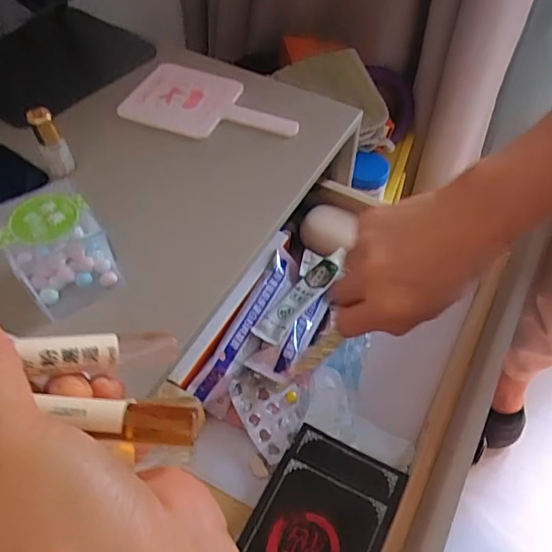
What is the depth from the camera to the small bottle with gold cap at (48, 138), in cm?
37.3
